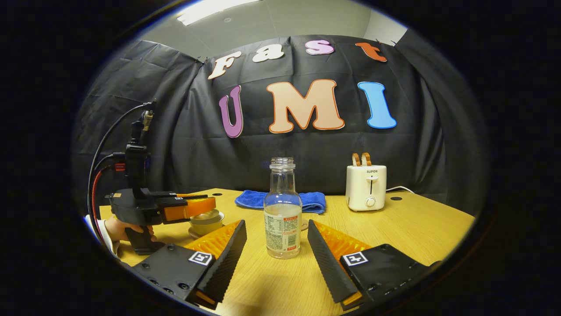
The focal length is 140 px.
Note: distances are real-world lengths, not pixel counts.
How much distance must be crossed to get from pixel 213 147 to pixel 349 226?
88.1 cm

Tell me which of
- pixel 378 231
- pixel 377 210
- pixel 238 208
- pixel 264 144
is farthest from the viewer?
pixel 264 144

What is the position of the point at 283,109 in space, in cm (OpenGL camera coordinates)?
(1.8, 31.1, -68.7)

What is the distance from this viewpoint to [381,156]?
0.537m

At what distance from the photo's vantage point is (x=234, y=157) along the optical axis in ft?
2.643

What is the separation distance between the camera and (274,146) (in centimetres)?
71.9

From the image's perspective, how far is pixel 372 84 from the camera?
52.0 cm

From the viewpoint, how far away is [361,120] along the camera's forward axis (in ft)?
1.849

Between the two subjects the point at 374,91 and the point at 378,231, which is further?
the point at 374,91

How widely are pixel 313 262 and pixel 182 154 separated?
101.3 centimetres

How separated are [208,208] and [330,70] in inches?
34.88

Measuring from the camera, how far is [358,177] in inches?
15.30

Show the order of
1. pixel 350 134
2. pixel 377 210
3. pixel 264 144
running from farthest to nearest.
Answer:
pixel 264 144 > pixel 350 134 > pixel 377 210

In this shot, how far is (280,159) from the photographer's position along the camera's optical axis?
0.211 meters

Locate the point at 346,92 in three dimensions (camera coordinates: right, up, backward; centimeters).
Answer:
(33.2, 39.5, -57.8)

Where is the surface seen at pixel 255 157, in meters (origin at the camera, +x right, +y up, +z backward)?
(-0.135, 0.027, -0.759)

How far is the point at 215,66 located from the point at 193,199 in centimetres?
138.8

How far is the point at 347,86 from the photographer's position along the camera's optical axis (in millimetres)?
572

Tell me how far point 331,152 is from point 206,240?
24.65 inches

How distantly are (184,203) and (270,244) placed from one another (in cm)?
17.9

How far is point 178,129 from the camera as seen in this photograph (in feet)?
2.689

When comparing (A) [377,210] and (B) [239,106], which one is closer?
(A) [377,210]

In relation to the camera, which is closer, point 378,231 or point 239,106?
point 378,231
